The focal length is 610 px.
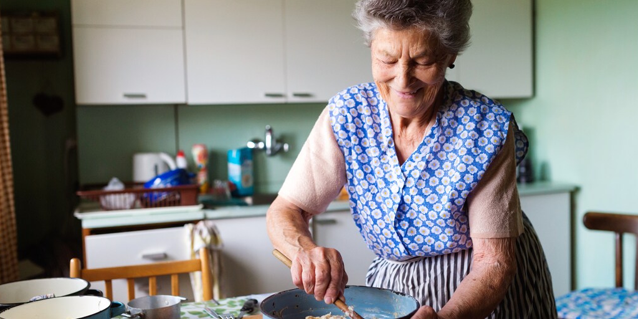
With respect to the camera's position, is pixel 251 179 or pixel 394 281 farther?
pixel 251 179

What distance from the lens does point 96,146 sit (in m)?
3.00

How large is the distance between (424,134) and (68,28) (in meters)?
2.38

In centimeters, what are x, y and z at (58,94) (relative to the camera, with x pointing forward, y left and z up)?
(306, 131, 33)

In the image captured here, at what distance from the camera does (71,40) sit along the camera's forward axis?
305 centimetres

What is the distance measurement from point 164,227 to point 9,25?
4.04 feet

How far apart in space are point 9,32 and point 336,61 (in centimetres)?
157

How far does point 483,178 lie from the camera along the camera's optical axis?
120 cm

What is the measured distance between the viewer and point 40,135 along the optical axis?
3057mm

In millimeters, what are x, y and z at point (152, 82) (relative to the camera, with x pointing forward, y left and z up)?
(2779, 758, 352)

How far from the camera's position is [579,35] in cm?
301

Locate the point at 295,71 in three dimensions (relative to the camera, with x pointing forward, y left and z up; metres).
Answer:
(2.98, 0.12, 0.43)

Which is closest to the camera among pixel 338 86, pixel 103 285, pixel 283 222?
pixel 283 222

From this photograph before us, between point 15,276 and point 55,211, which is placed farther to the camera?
point 55,211

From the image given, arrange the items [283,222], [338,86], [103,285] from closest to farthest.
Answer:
[283,222] → [103,285] → [338,86]

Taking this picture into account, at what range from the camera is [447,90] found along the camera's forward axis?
130 centimetres

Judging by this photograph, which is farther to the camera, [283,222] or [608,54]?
[608,54]

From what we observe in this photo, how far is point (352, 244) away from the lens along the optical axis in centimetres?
279

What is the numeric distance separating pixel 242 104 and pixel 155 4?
2.32ft

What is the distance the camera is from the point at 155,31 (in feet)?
9.04

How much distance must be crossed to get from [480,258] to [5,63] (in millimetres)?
2658

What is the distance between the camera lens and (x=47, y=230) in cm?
310

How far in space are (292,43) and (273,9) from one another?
185 mm
